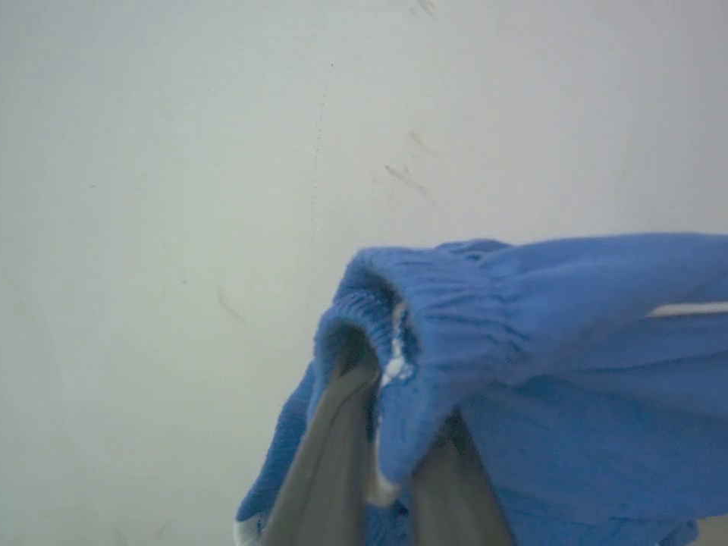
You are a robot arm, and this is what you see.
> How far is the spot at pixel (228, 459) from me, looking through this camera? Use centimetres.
Approximately 34.3cm.
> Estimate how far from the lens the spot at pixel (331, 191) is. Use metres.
That's 0.250m.
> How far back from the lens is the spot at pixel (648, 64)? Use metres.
It's roughly 0.227m from the lens.
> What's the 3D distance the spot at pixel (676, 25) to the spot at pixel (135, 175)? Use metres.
The distance is about 0.367m.
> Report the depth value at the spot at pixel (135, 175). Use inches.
About 9.6in from the camera.
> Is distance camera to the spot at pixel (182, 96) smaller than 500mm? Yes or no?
yes
